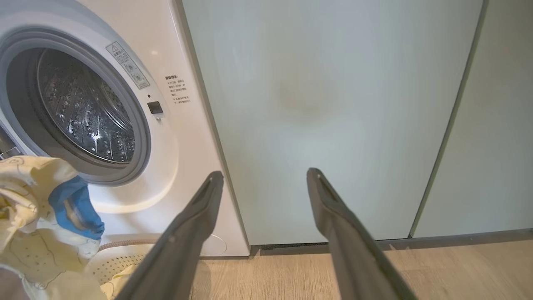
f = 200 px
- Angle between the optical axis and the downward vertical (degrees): 60
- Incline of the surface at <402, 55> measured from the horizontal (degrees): 90
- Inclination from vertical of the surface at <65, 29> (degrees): 6
